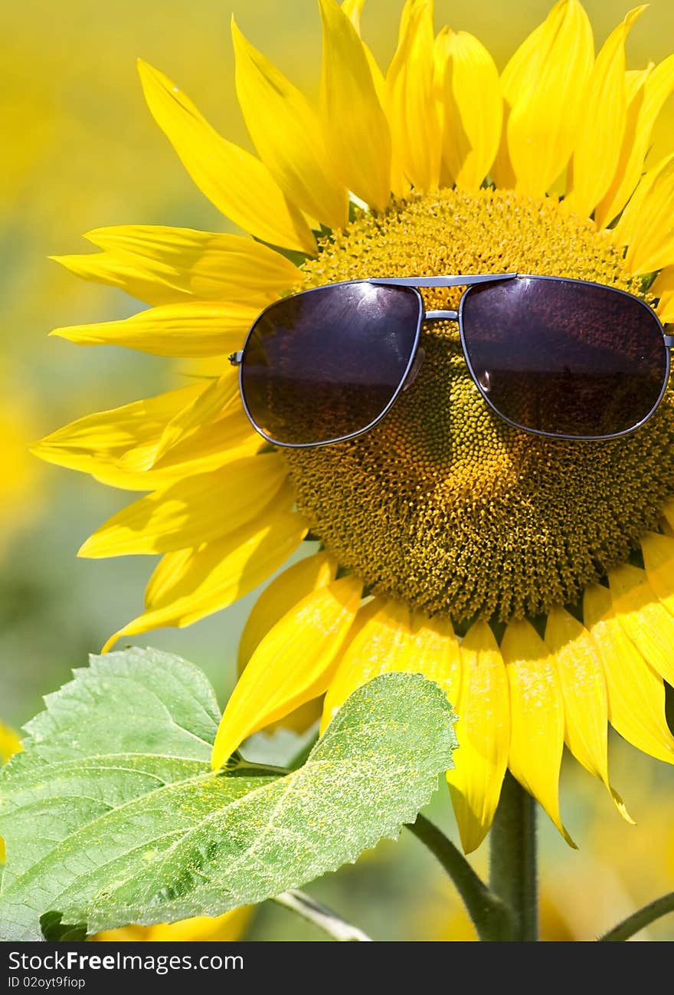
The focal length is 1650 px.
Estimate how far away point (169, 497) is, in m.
0.519
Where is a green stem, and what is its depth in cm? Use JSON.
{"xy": [515, 858], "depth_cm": 50.3}
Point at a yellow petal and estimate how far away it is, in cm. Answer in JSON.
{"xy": [183, 264], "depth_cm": 49.4}
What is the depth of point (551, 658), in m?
0.486
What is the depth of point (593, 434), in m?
0.471
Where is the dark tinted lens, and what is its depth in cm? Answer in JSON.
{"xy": [564, 354], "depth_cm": 46.8}
